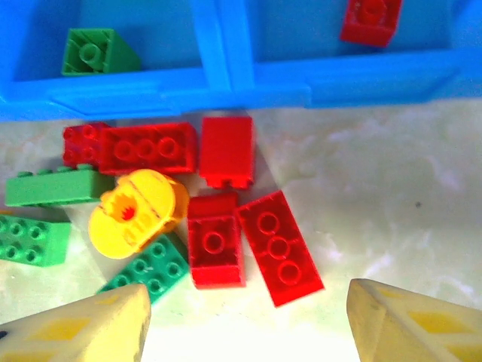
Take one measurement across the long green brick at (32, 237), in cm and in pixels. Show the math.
Actual size ≈ 3.1 cm
Opposite edges: (30, 264), (35, 219)
Size in the image = √((35 − 30)² + (264 − 219)²) = 45 px
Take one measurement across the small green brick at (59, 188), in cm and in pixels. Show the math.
Actual size ≈ 2.5 cm
Opposite edges: (57, 169), (61, 204)
Size in the image = √((61 − 57)² + (204 − 169)²) = 35 px
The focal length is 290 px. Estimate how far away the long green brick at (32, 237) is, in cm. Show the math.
Distance = focal length × actual size ÷ size in the image = 290 × 3.1 ÷ 45 = 20.0 cm
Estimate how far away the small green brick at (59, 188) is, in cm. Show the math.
Distance = focal length × actual size ÷ size in the image = 290 × 2.5 ÷ 35 = 20.7 cm
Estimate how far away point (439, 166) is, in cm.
19.0
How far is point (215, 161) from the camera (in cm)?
18.0
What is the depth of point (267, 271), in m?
0.179
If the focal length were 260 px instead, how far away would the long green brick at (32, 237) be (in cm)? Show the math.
Distance = focal length × actual size ÷ size in the image = 260 × 3.1 ÷ 45 = 17.9 cm
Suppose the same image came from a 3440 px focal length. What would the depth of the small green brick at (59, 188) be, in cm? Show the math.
Distance = focal length × actual size ÷ size in the image = 3440 × 2.5 ÷ 35 = 245.7 cm
